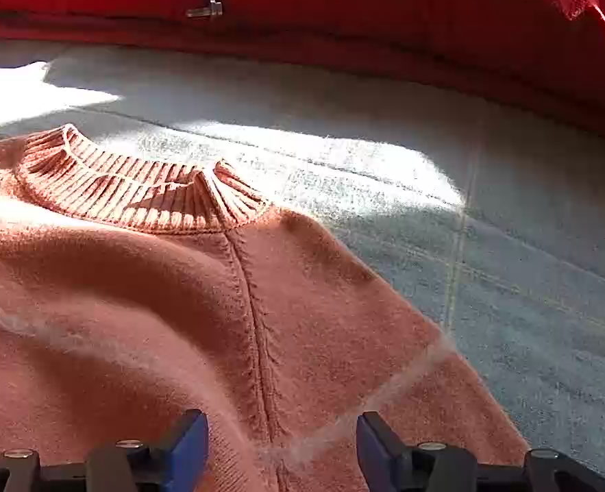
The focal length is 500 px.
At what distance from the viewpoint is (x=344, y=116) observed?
1.395 feet

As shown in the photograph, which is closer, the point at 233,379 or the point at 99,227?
the point at 233,379

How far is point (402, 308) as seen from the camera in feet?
0.870

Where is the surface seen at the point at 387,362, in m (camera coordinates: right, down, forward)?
(0.041, 0.055, 0.238)

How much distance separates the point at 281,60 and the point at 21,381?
1.303ft

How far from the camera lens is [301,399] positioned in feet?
0.737

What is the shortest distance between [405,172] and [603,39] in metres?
0.259

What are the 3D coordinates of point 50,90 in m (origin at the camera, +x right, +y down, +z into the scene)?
(-0.250, -0.164, 0.455)

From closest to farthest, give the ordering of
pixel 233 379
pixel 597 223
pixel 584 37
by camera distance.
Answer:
pixel 233 379, pixel 597 223, pixel 584 37

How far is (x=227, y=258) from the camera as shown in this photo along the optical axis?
280 millimetres

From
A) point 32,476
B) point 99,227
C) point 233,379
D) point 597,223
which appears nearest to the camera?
point 32,476

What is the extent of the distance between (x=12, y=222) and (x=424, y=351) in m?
0.261

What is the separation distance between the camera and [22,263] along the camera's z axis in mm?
275

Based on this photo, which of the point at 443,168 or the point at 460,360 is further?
the point at 443,168

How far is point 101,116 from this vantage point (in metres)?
0.412

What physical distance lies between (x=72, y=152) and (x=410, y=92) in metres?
0.306

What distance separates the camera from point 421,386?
230mm

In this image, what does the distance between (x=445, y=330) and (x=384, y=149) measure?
0.167 m

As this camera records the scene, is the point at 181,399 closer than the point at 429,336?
Yes

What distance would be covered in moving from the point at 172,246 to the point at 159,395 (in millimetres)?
100

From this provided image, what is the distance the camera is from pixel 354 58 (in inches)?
19.33

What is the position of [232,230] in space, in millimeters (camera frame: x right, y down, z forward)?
(-41, -9, 301)

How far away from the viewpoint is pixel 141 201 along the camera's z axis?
316 mm
